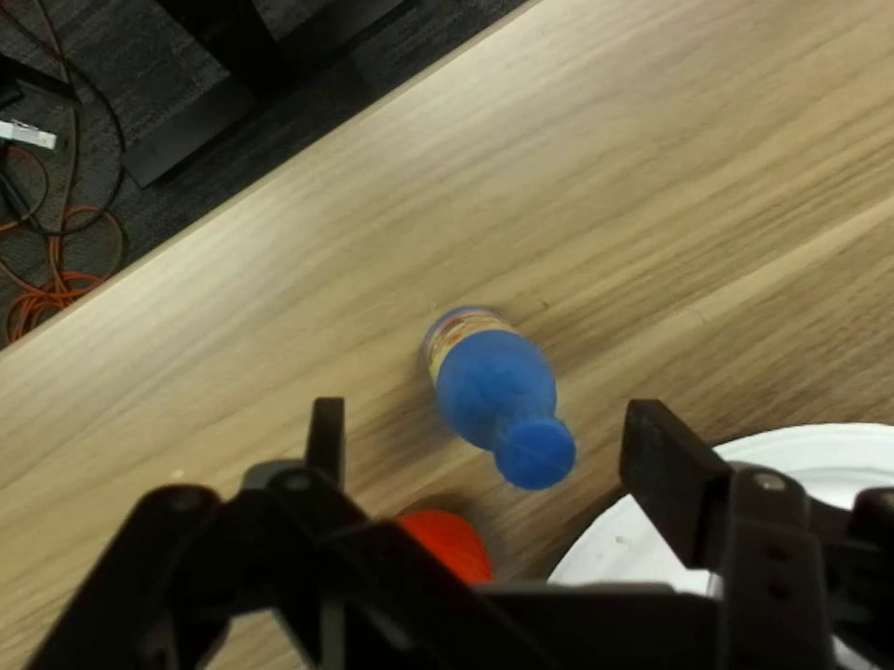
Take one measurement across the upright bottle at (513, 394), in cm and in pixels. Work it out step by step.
True size: about 3.2 cm
Edges: (442, 417), (555, 381)
Size in the image = sqrt((555 - 442)^2 + (417 - 381)^2) = 119 px
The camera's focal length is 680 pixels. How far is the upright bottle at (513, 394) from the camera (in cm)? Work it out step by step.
Depth = focal length * true size / size in the image = 680 * 3.2 / 119 = 18.3 cm
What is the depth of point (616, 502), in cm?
24.3
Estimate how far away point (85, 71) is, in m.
1.27
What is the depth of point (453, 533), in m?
0.23
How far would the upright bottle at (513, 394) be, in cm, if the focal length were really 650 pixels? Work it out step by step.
Depth = focal length * true size / size in the image = 650 * 3.2 / 119 = 17.5 cm
